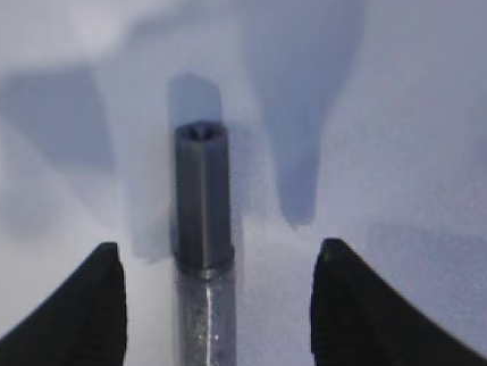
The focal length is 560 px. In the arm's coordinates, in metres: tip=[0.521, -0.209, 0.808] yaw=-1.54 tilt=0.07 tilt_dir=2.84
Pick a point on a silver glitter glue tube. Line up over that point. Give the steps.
Silver glitter glue tube: at (202, 251)
Going straight down, the gripper lands at: (216, 253)
Error right in the picture ≈ -0.002 m
Error up in the picture ≈ 0.000 m
Picture right, in the arm's axes = (cos(yaw), sin(yaw)) = (cos(-1.54), sin(-1.54)) = (0.031, -1.000)
Picture up, in the arm's axes = (-sin(yaw), cos(yaw)) = (1.000, 0.031)
Move = error right · picture right + error up · picture up = -0.002 · (0.031, -1.000) + 0.000 · (1.000, 0.031) = (0.000, 0.002) m
Goal = tip + move = (0.521, -0.209) + (0.000, 0.002) = (0.521, -0.207) m
Distance to move = √(0.000² + 0.002²) = 0.002 m
Lined up before the move (within 0.02 m)? 0.002 < 0.02, so yes
